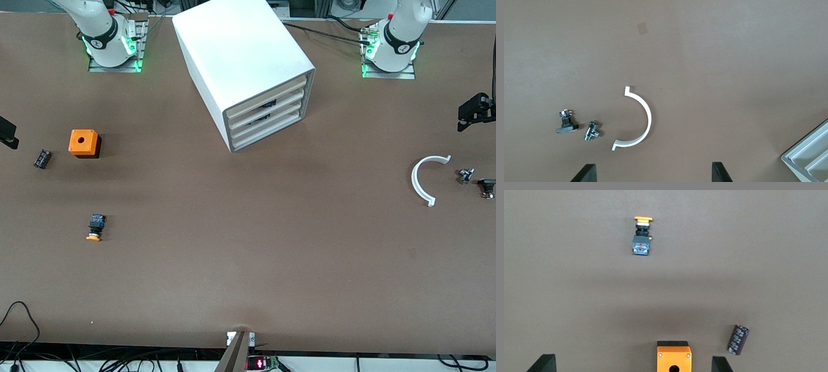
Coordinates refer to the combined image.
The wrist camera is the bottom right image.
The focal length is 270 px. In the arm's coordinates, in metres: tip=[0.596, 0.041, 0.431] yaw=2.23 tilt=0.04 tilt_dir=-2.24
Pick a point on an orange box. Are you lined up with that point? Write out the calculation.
Orange box: pixel (674, 364)
Going straight down, the gripper lands at: (649, 277)
Error right in the image: about 0.051 m
Error up in the image: about -0.179 m
Image right, in the arm's axes = (cos(yaw), sin(yaw)) = (cos(2.23), sin(2.23)) = (-0.612, 0.790)
Image up, in the arm's axes = (-sin(yaw), cos(yaw)) = (-0.790, -0.612)
Move = error right * image right + error up * image up = 0.051 * (-0.612, 0.790) + (-0.179) * (-0.790, -0.612) = (0.110, 0.150) m
Goal = tip + move = (0.596, 0.041) + (0.110, 0.150) = (0.706, 0.191) m
Distance to move = sqrt(0.110^2 + 0.150^2) = 0.186 m
Lined up (within 0.02 m)? 0.186 >= 0.02, so no
